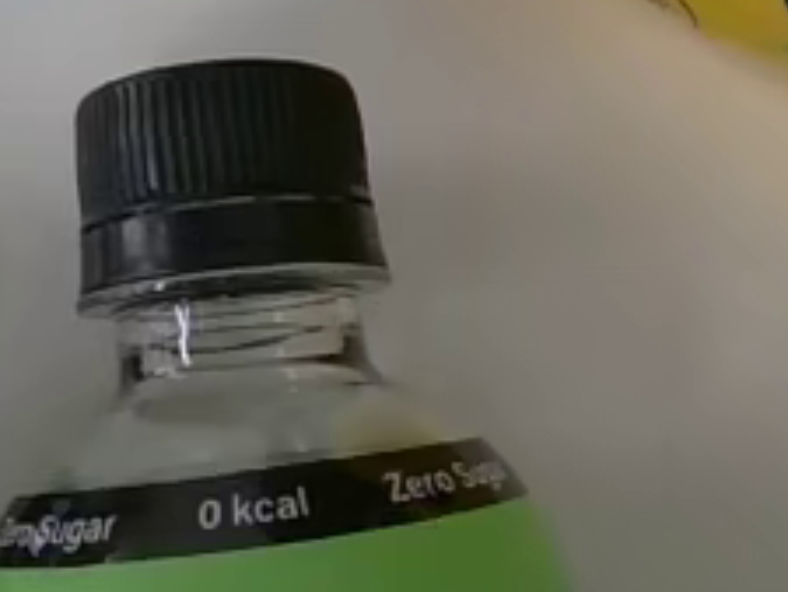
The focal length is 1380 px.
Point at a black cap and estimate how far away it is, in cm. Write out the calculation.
Position in the image: (229, 162)
Edge pixels: (77, 185), (367, 164)
Apparent span = √((367 - 77)² + (185 - 164)²) = 291 px
Physical span ≈ 2.9 cm
Distance = focal length × physical span / apparent span = 1380 × 2.9 / 291 = 13.8 cm
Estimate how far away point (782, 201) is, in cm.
18.1
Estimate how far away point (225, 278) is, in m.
0.129
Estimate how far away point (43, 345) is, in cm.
17.7
